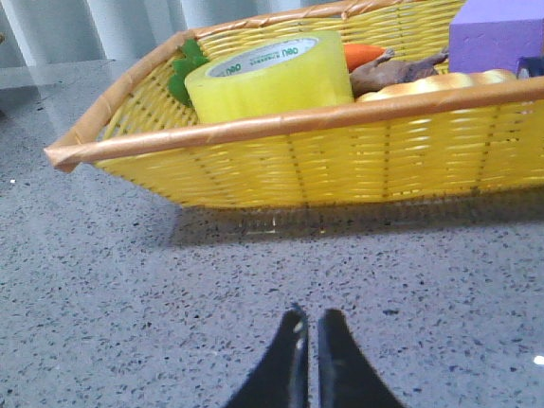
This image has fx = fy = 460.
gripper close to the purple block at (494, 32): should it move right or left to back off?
left

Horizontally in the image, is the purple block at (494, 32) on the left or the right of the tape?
right

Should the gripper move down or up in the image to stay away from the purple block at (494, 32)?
down

